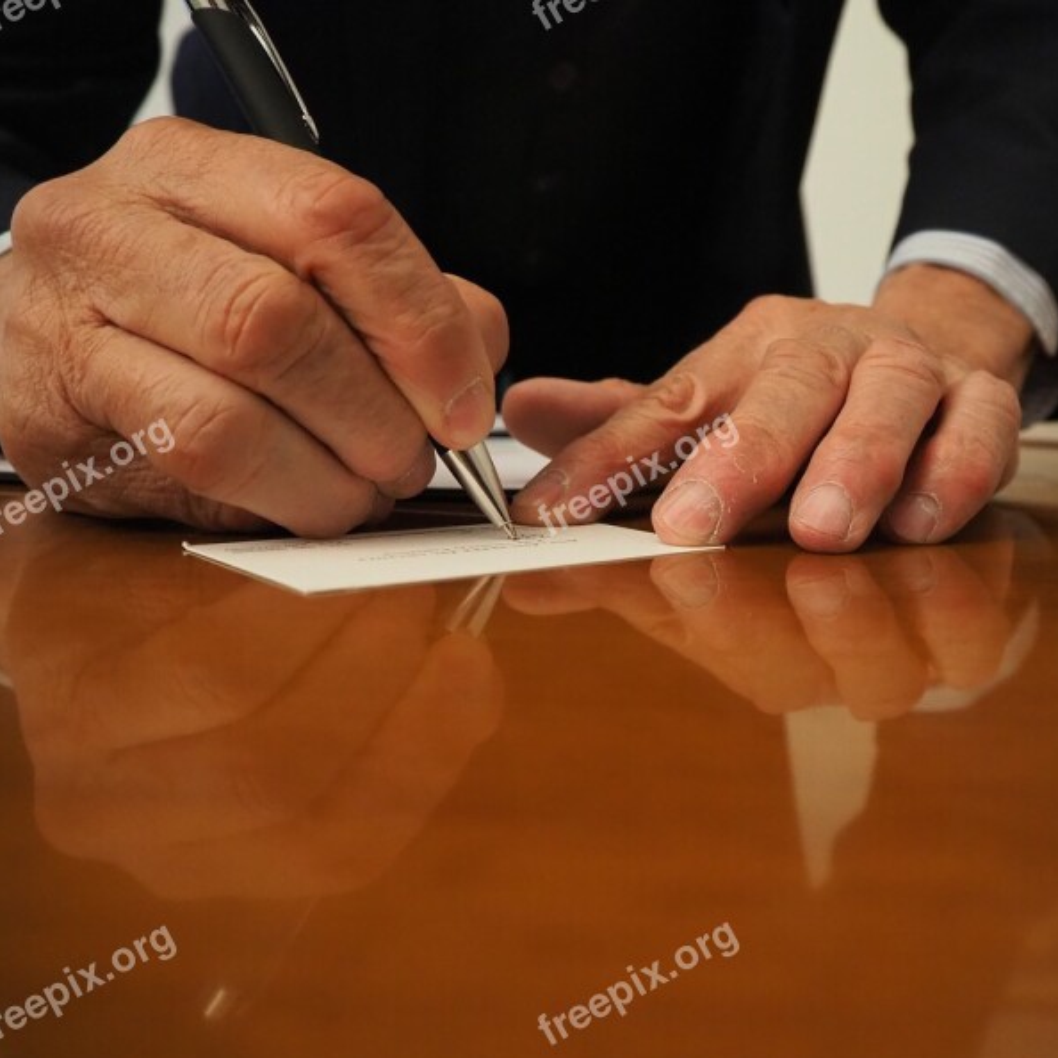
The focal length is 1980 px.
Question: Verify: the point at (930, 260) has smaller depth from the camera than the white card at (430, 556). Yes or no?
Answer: No

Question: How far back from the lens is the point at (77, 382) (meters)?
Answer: Approximately 0.420 meters

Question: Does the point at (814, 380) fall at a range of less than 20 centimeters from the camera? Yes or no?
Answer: No

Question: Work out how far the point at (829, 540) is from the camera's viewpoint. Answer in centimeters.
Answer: Approximately 41.5 centimeters

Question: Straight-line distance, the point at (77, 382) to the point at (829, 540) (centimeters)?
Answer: Approximately 16.3 centimeters

